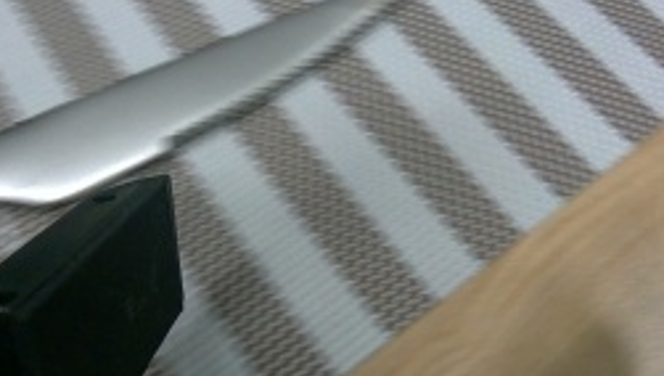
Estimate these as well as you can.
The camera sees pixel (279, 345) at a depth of 104 mm.
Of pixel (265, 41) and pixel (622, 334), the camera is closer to pixel (622, 334).
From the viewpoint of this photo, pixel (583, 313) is 106 mm away.
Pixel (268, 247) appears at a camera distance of 112 mm.
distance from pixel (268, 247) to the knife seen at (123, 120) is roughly 40 mm
